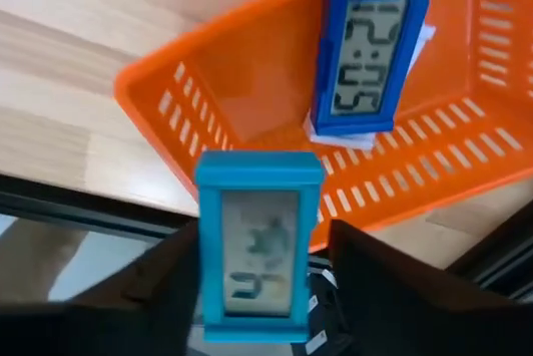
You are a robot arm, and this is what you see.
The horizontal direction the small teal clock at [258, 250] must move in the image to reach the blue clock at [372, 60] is right.
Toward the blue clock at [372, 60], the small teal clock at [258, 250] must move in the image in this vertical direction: up.
